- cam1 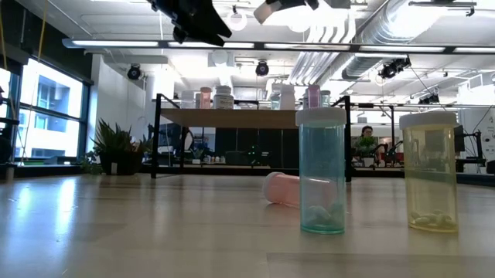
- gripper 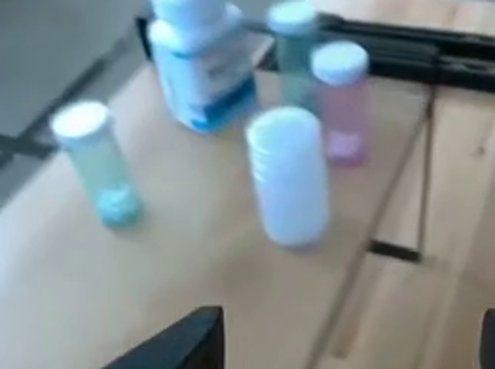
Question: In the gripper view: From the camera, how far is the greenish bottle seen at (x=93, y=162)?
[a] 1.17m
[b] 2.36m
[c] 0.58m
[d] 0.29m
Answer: d

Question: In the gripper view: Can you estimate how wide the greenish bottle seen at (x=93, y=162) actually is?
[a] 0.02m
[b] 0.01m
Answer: a

